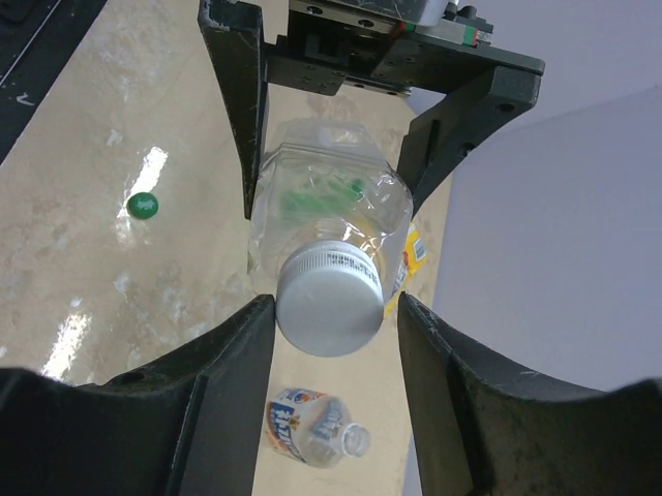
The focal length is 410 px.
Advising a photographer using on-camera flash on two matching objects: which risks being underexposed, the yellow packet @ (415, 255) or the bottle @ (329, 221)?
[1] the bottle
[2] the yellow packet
2
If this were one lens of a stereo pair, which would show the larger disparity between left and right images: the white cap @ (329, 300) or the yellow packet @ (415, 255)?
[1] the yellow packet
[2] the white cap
2
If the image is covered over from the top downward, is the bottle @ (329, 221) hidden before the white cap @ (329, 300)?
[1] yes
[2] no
1
